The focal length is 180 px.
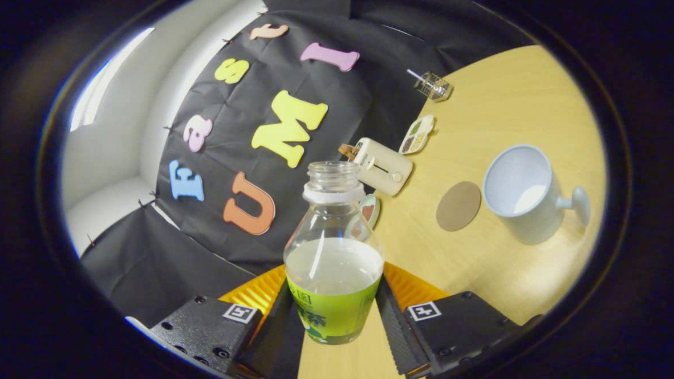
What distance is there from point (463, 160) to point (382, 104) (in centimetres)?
54.4

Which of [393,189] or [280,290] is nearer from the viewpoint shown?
[280,290]

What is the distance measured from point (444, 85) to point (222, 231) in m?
1.280

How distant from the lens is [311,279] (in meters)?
0.085

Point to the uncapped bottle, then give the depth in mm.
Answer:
(334, 253), 88 mm

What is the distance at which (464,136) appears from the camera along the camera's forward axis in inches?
13.20

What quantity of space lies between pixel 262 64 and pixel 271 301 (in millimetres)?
1148

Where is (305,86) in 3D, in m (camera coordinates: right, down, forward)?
(-0.149, -0.561, 0.732)

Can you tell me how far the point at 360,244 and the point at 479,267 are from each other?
0.623 ft

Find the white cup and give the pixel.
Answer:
(521, 188)

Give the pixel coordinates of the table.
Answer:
(496, 264)

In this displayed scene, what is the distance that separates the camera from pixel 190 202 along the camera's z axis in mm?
875

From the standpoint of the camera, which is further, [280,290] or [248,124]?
[248,124]

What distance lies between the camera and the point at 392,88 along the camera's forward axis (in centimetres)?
68.5

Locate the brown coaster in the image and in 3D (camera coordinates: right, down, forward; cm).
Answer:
(459, 206), at (20.7, 3.3, 26.0)

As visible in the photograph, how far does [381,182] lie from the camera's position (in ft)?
1.605

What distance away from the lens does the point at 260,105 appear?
0.774m

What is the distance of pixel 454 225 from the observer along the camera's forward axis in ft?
0.805

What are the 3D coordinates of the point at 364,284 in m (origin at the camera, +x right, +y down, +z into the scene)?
(0.015, 0.059, 0.087)

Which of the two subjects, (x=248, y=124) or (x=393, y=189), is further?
(x=248, y=124)

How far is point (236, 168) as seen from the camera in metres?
0.824
